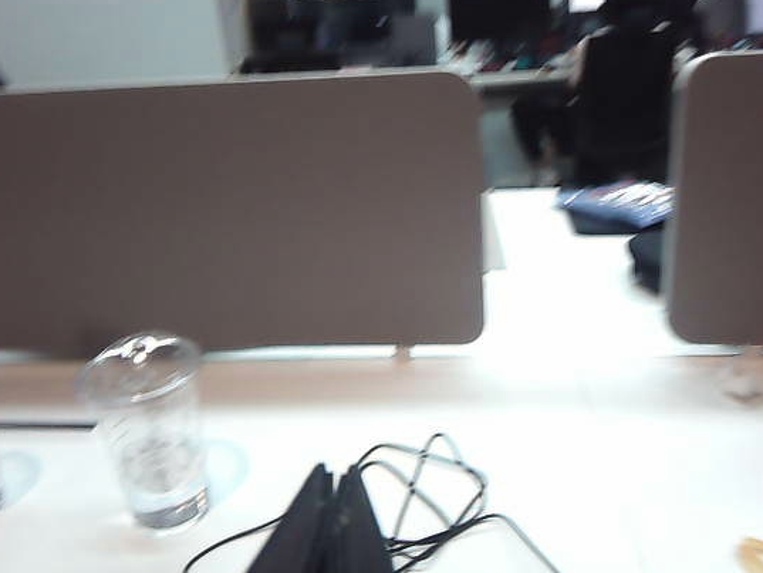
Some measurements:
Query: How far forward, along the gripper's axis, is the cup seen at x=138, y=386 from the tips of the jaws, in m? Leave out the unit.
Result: 0.297
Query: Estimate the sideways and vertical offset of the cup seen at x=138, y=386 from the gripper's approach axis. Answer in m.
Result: left 0.197, then down 0.271
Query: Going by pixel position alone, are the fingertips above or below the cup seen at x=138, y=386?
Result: below
